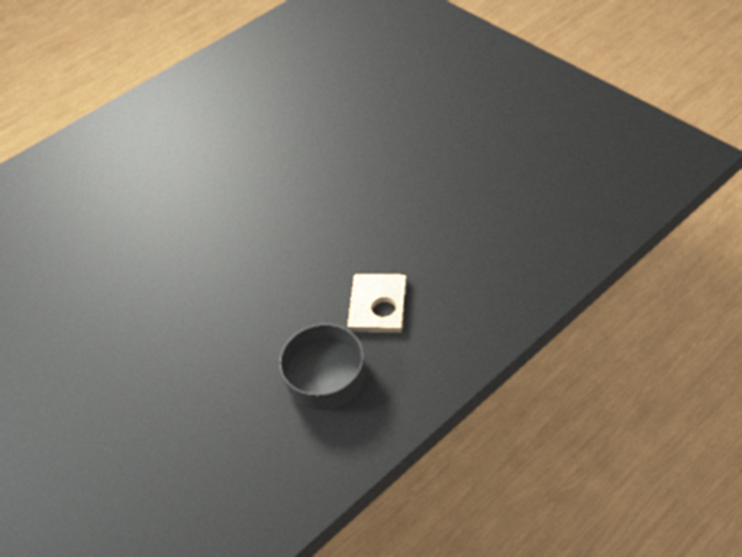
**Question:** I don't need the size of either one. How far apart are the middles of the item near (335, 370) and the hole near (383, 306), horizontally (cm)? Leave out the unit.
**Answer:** 11

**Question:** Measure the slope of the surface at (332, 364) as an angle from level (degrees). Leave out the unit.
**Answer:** 0

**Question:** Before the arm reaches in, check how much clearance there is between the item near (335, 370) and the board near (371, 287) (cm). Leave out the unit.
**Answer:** 2

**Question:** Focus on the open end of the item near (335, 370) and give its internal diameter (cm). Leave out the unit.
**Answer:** 9

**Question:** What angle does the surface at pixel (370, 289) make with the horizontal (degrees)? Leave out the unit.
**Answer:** 0

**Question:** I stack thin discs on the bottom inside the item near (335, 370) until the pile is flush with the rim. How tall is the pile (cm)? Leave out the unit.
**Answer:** 3

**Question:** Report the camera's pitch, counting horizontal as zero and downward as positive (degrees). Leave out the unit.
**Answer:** 51

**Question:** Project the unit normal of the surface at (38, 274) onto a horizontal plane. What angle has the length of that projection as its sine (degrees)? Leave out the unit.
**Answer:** 0

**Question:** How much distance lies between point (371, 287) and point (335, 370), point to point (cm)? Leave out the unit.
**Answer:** 12

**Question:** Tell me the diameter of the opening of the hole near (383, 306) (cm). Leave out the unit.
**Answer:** 3

